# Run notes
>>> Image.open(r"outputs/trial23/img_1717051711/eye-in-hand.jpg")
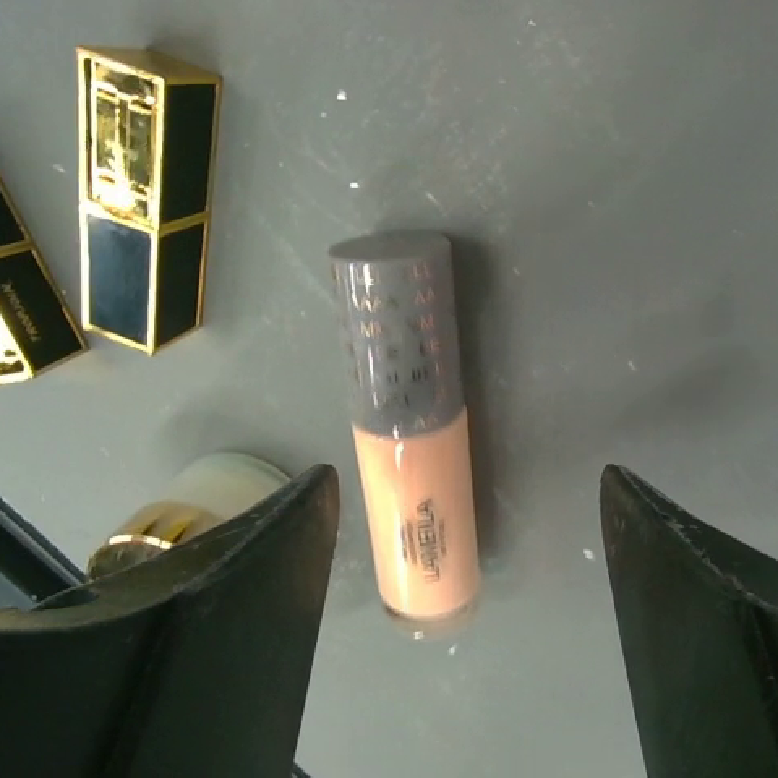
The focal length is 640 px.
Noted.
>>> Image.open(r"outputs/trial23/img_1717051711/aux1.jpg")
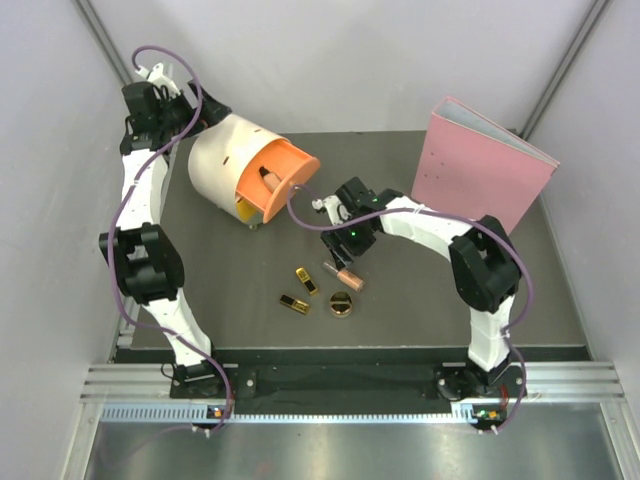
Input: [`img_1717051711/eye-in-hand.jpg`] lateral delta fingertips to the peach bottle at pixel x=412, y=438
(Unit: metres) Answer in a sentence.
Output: The left-right offset of the peach bottle at pixel x=412, y=438 with respect to the end effector is 0.015m to the left.
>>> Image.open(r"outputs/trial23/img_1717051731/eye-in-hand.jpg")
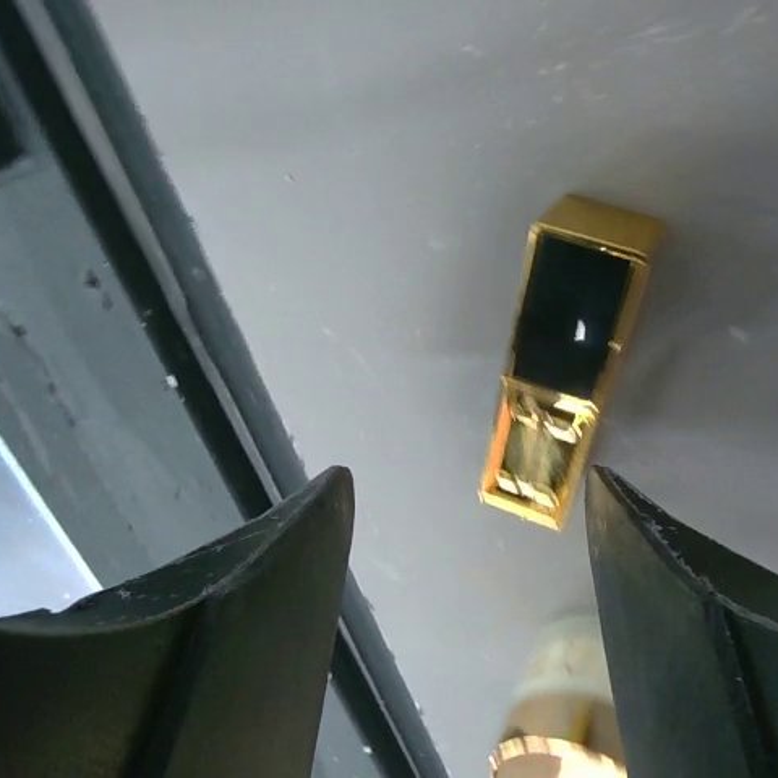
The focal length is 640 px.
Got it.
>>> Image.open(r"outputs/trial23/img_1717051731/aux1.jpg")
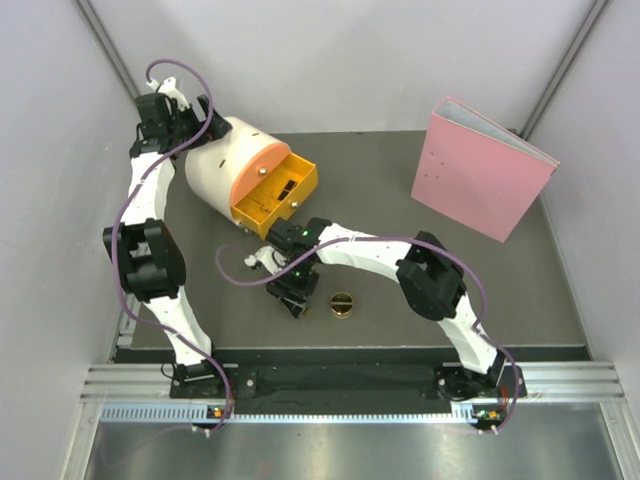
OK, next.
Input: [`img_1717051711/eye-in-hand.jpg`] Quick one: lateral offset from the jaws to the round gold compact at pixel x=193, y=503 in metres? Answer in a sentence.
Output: Measured sideways from the fingers, the position of the round gold compact at pixel x=193, y=503 is 0.087m to the left.
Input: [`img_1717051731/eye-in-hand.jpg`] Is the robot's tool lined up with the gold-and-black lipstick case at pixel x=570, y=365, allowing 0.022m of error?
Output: no
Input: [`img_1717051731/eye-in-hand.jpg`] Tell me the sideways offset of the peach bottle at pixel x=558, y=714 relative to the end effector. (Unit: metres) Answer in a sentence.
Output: Taken left-right from the claw, the peach bottle at pixel x=558, y=714 is located 0.024m to the right.
